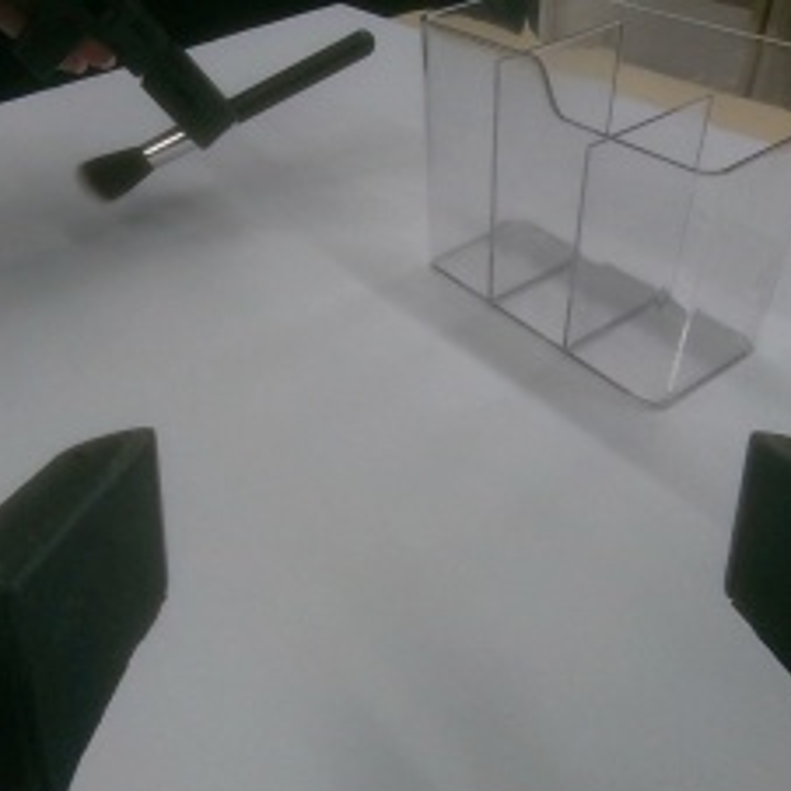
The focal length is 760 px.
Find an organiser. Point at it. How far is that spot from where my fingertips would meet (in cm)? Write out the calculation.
Where the fingertips would meet: at (436, 464), depth ≈ 11.2 cm
Organiser: at (652, 243), depth ≈ 22.7 cm
Forward = object depth - fingertip depth = 22.7 - 11.2 = 11.5 cm
Right of the fingertips ≈ 7.4 cm
Down from the fingertips ≈ -5.9 cm
Straight-line distance = √(forward² + right² + down²) = √(11.5² + 7.4² + (-5.9)²) = 14.9 cm
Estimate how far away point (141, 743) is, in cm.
18.9
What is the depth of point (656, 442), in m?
0.252
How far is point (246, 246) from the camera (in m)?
0.358
